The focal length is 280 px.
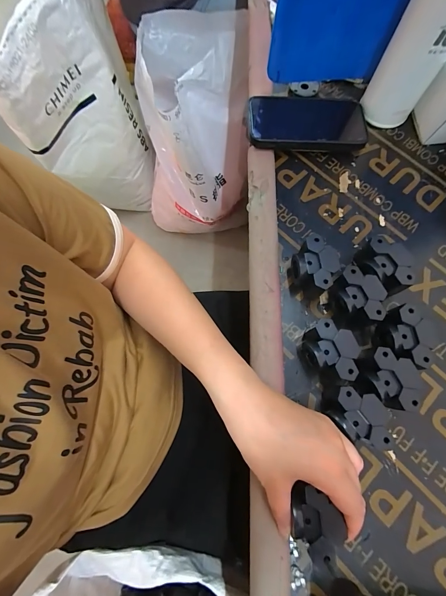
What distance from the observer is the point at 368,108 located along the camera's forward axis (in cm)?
36.6

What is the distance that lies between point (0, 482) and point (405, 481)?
0.325 m

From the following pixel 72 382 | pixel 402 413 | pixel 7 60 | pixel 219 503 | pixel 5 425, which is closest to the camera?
pixel 5 425

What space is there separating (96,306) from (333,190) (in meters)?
0.305

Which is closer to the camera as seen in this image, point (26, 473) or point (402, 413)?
point (26, 473)

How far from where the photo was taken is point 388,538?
243mm

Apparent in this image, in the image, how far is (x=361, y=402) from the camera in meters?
0.235

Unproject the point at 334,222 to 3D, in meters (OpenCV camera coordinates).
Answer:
(0.133, -0.090, 0.331)

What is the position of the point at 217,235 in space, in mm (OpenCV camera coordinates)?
(-21, -256, 1134)

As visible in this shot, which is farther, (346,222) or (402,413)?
(346,222)

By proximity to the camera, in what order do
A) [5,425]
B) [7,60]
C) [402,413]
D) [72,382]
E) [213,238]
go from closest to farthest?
[5,425] < [72,382] < [402,413] < [7,60] < [213,238]

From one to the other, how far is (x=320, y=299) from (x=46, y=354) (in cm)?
26.3

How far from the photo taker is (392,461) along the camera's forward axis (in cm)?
25.9

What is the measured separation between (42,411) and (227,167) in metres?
0.743

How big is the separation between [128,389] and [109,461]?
74 millimetres

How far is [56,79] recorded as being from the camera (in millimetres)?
616

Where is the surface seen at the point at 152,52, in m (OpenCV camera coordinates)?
(-0.182, -0.633, 0.716)

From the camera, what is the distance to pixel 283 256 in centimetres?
32.1

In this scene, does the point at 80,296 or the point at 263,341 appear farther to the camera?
the point at 263,341

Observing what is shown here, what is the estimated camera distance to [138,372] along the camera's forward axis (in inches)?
12.54

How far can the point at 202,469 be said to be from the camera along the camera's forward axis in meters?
0.400

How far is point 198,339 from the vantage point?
0.846 ft

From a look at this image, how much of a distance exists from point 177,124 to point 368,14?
35.0 cm
